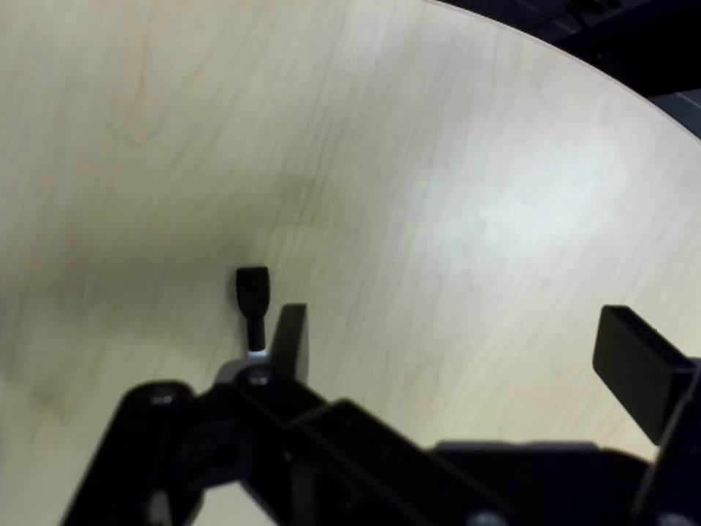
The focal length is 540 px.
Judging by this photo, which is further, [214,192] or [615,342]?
[214,192]

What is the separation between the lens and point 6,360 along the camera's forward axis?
296 millimetres

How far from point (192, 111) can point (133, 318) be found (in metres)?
0.12

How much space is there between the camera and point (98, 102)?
0.28 metres

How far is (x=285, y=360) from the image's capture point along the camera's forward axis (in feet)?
0.41

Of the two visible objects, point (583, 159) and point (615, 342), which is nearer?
point (615, 342)

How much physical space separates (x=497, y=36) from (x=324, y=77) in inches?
3.91

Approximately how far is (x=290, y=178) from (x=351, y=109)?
0.05 meters

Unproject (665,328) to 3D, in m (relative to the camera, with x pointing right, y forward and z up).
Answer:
(0.204, 0.348, -0.042)

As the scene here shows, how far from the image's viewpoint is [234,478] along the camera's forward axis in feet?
0.38

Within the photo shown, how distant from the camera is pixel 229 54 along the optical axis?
282mm

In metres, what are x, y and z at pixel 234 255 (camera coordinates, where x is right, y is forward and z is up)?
(-0.066, 0.302, 0.004)

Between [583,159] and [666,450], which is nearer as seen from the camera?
[666,450]

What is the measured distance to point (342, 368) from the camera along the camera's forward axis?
323 millimetres

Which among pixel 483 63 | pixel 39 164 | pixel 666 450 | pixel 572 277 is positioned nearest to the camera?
pixel 666 450

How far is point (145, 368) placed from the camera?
0.31m

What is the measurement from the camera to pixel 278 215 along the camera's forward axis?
0.30m

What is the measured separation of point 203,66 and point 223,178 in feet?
0.19

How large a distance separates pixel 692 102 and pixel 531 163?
45.74 inches

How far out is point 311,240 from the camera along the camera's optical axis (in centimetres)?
30.7

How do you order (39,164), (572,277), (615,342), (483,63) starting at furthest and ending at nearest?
(572,277), (483,63), (39,164), (615,342)

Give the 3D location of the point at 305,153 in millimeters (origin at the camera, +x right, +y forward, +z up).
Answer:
(-25, 297, 61)

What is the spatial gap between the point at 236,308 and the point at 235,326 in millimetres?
11
